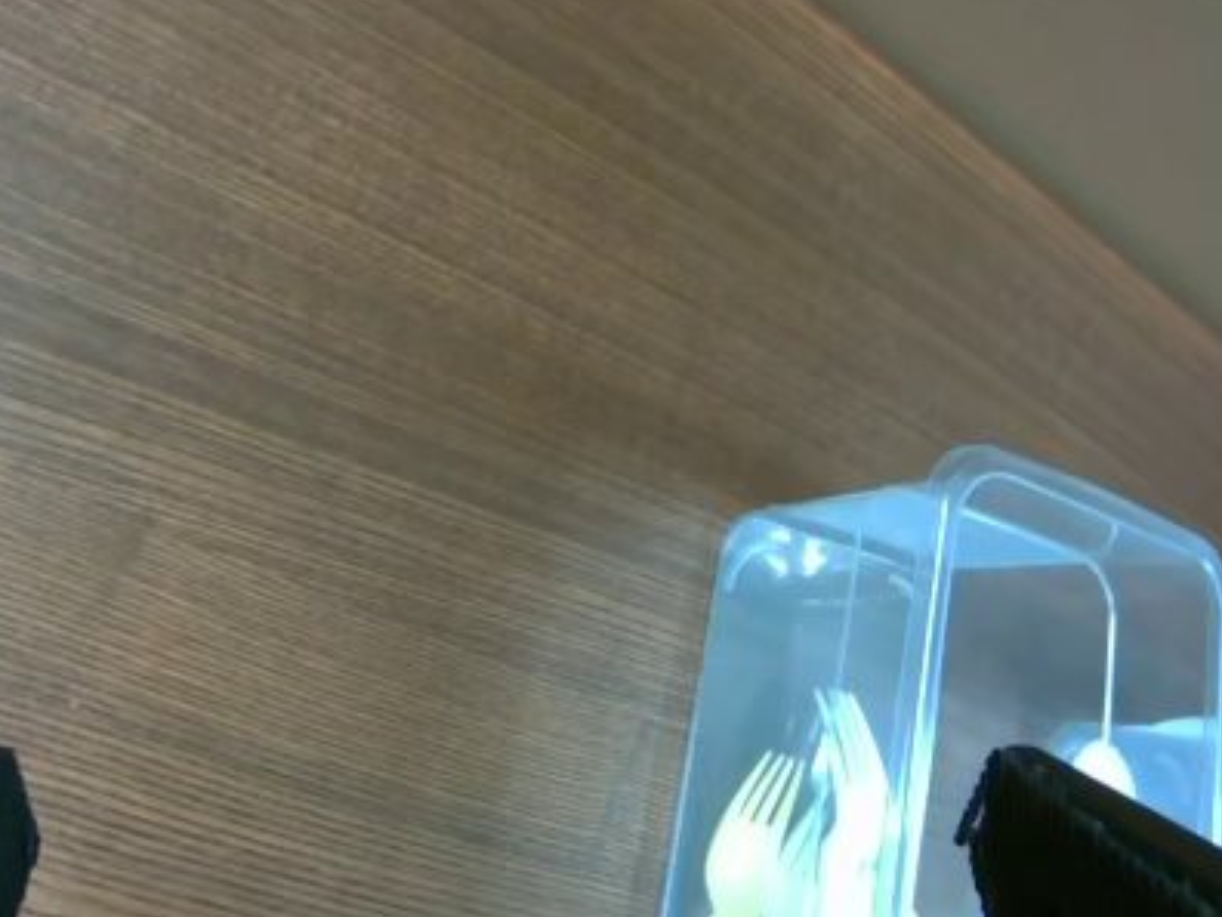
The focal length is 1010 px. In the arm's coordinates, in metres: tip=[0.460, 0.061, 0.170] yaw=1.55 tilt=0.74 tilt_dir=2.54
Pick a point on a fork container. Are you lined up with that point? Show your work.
Fork container: at (982, 594)
Where the gripper would land if lowered vertically: (179, 663)
Gap right in the image ≈ 0.307 m
Gap up in the image ≈ 0.020 m
Image right, in the arm's axes = (cos(yaw), sin(yaw)) = (cos(1.55), sin(1.55)) = (0.021, 1.000)
Image up, in the arm's axes = (-sin(yaw), cos(yaw)) = (-1.000, 0.021)
Move = gap right × image right + gap up × image up = 0.307 × (0.021, 1.000) + 0.020 × (-1.000, 0.021) = (-0.014, 0.307) m
Target = tip + move = (0.460, 0.061) + (-0.014, 0.307) = (0.446, 0.368) m
Distance to move = √((-0.014)² + 0.307²) = 0.307 m
Lined up (within 0.02 m)? 0.307 ≥ 0.02, so no
